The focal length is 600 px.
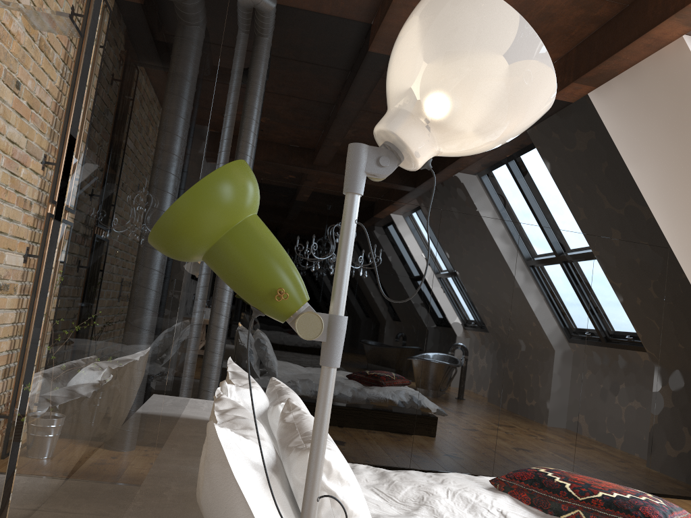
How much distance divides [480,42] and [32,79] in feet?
10.0

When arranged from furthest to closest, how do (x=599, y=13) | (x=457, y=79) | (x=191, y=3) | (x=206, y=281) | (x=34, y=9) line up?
(x=599, y=13) → (x=206, y=281) → (x=34, y=9) → (x=191, y=3) → (x=457, y=79)

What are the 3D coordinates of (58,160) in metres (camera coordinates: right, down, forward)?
(-1.68, -0.58, 3.51)

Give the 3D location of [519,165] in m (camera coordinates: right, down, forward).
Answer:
(1.40, -0.75, 4.81)

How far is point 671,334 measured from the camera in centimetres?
492

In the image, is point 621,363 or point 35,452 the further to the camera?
point 621,363

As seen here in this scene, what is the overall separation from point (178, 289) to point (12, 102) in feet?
5.65

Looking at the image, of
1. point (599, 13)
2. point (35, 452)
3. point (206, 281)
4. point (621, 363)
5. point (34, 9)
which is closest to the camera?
point (35, 452)

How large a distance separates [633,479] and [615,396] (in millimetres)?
676

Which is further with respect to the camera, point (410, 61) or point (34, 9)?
point (34, 9)

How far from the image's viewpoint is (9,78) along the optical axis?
2898 mm

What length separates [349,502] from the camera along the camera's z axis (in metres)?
1.37

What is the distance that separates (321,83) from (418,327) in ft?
6.59

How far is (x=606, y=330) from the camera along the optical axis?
4.83m

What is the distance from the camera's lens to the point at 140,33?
93 cm

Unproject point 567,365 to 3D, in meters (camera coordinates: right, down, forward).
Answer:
(1.76, 0.84, 4.75)

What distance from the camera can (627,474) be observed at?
4.77 m

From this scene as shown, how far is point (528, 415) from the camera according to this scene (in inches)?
184

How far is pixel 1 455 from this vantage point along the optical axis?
3346 millimetres

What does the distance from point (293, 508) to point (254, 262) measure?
815 mm

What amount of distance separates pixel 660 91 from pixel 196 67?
3.82 meters

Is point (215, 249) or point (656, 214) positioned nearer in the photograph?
point (215, 249)

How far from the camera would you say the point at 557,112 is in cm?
490
